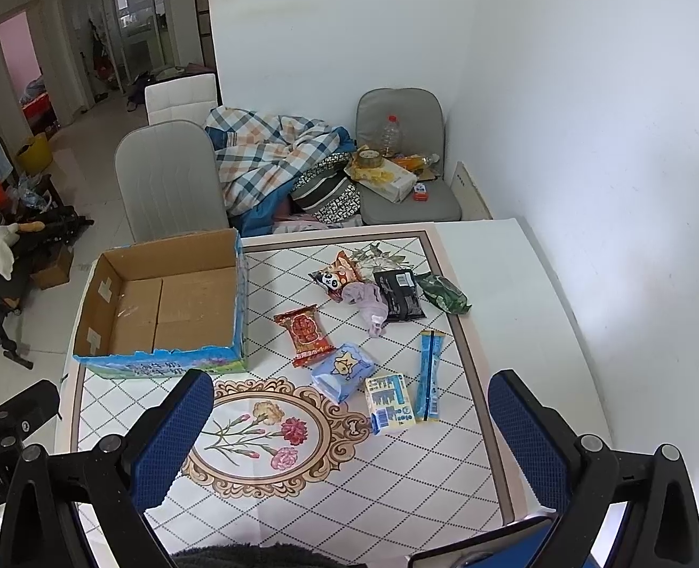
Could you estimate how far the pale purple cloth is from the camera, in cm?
60.4 centimeters

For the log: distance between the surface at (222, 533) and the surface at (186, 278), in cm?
51.3 centimeters

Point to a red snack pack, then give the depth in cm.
(306, 334), 57.1 centimeters

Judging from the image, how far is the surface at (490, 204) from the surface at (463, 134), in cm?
33.8 centimeters

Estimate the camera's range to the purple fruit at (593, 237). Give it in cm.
purple fruit not found

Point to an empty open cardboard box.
(161, 310)

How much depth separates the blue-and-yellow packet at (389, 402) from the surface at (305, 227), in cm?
76.7 centimeters

